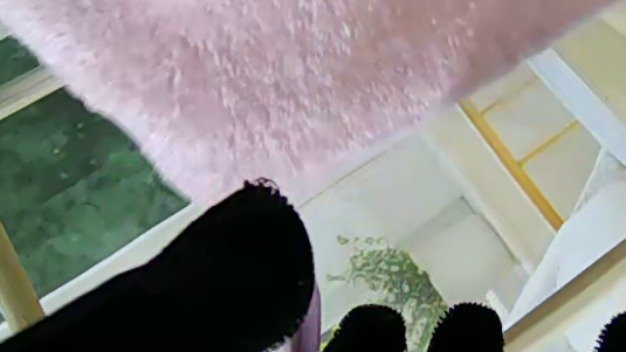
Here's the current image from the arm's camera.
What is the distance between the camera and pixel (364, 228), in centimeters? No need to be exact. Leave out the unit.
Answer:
50
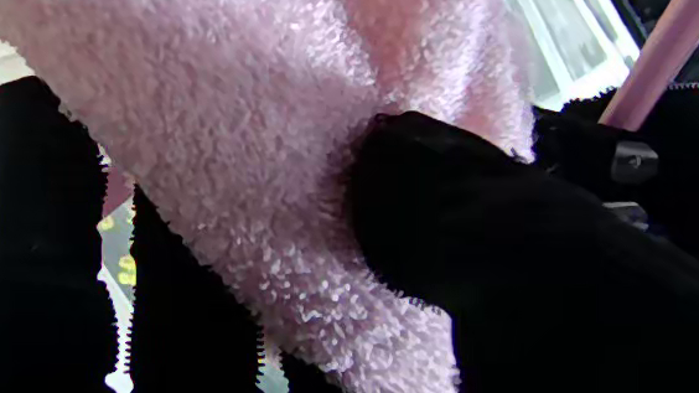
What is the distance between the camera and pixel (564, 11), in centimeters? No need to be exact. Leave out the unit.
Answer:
87
